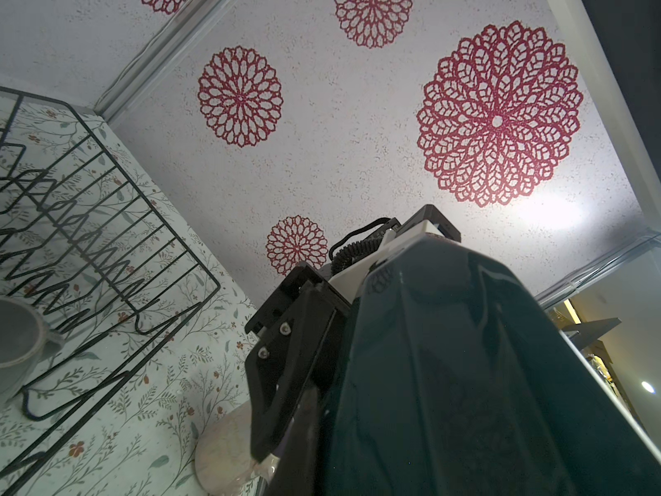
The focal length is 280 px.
Question: Which is closer to where the photo was taken from, pixel 22,311 or pixel 203,395?
Answer: pixel 22,311

Question: Which is closer to where the photo was taken from, pixel 148,365 or pixel 473,47?
Answer: pixel 148,365

Question: Does pixel 384,35 sit beyond the 100 centimeters mark from the camera? Reply YES or NO.
Answer: NO

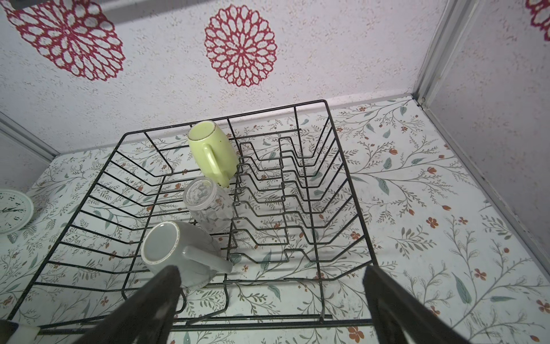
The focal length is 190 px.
Question: Which is closer to where the photo was taken from, pixel 57,93 or the lime-green mug located at 212,149?
Answer: lime-green mug located at 212,149

Question: Which is closer to where the photo was taken from, pixel 345,282 or the grey mug located at 178,252?
Answer: grey mug located at 178,252

Question: Does pixel 133,256 sit beyond the 60 centimeters mark from the camera? Reply YES or NO.
Answer: NO

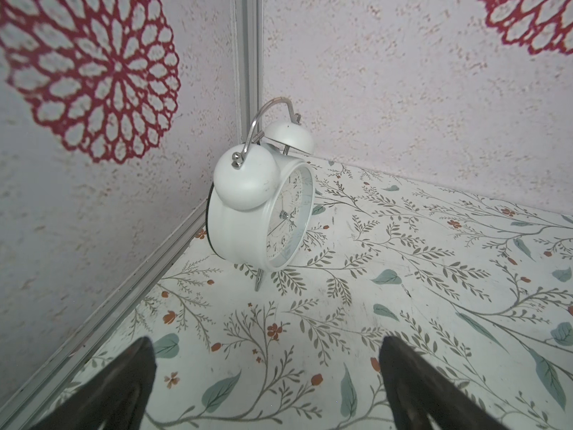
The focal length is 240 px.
Question: Which is closer to where the photo was taken from, the white twin-bell alarm clock located at 256,212 or pixel 368,103?
Answer: white twin-bell alarm clock located at 256,212

Question: Which is closer to where the photo was taken from, pixel 34,149 or pixel 428,375?
Answer: pixel 428,375

Question: Does pixel 165,155 sit beyond the 54 centimeters mark from the camera? Reply YES or NO.
Answer: NO

